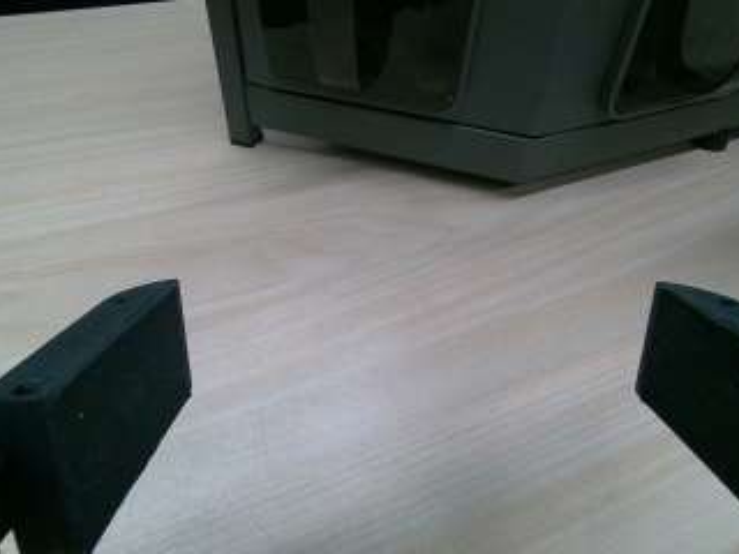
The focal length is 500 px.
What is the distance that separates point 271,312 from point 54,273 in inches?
2.85

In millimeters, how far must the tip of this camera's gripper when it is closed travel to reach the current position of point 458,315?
38

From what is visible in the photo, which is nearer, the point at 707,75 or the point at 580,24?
the point at 580,24

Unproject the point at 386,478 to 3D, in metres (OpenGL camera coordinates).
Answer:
(0.004, -0.045, -0.110)

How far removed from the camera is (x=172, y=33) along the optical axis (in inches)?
13.17

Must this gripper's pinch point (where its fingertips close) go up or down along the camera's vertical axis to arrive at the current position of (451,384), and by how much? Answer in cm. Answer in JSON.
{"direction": "down", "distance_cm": 2.0}

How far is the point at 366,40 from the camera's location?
6.00 inches

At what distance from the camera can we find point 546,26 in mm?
150

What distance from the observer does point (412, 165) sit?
21.2 cm

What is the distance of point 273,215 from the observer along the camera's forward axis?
0.600 ft

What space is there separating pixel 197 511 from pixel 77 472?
0.170ft

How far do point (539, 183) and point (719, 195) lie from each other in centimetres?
7.2

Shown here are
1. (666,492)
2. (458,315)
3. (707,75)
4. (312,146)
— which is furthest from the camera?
(312,146)

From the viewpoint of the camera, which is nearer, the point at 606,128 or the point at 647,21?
the point at 647,21

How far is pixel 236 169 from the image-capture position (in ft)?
0.676

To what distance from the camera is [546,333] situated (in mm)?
143

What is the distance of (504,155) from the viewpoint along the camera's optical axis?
0.180 m

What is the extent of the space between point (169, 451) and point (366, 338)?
57 mm

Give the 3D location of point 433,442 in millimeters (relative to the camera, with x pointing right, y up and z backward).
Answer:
(15, -39, -117)

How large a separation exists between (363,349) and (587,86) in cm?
11.6

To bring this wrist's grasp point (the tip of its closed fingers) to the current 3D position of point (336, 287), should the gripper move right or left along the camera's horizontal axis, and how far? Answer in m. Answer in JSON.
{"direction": "left", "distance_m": 0.020}

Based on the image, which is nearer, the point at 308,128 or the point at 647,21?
the point at 647,21

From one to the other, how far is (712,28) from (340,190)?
136mm

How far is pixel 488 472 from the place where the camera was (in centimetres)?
11.2

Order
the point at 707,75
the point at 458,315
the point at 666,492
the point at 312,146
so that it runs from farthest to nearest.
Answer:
the point at 312,146
the point at 707,75
the point at 458,315
the point at 666,492

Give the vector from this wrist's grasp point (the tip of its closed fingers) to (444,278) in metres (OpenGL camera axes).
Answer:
(0.014, 0.007, -0.046)

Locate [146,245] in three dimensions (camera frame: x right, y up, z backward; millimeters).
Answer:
(-75, 11, -169)
